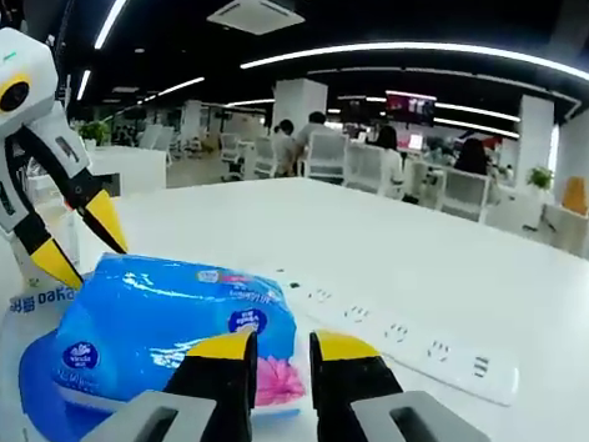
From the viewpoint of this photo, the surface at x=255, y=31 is 3.320 metres away.
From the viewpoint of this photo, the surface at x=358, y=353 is 0.084 metres away.
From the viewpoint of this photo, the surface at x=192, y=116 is 4.676 metres away.
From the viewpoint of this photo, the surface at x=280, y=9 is 2.624 metres away.
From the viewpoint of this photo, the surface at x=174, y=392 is 0.060 metres away.
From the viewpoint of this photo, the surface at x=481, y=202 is 1.977 metres away.
